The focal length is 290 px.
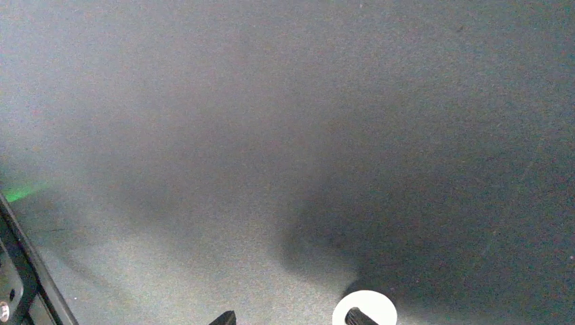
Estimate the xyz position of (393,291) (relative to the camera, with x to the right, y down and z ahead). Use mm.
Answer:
(43, 50, 114)

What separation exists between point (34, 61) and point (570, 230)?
1.146ft

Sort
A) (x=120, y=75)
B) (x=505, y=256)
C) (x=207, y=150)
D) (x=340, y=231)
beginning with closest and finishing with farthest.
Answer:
(x=505, y=256) < (x=340, y=231) < (x=207, y=150) < (x=120, y=75)

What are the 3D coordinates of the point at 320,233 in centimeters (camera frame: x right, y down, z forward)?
(1.6, 3.0, 12.8)

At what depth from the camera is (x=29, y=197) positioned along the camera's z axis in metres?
0.237

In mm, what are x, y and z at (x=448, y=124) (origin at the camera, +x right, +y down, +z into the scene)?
(61, -14, 108)

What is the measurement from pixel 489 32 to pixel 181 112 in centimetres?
14.7

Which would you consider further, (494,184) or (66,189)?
(66,189)

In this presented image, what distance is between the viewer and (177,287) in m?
0.163

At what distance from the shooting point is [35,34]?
241 millimetres

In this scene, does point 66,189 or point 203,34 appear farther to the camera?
point 66,189

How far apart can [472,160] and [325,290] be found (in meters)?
0.078

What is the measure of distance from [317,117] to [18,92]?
0.275 metres

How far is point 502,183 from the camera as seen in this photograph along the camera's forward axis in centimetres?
10.0

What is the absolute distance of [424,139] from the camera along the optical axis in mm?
111

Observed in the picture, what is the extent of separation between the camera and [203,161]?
0.158m

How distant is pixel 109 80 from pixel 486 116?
215 millimetres

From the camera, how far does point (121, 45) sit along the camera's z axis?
0.192 meters

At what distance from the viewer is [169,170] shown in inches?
6.64

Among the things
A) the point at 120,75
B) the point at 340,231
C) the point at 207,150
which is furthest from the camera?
the point at 120,75

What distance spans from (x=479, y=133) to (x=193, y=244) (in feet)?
0.465

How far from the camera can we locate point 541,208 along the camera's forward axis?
0.311 feet

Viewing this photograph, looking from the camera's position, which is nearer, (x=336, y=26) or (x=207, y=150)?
(x=336, y=26)
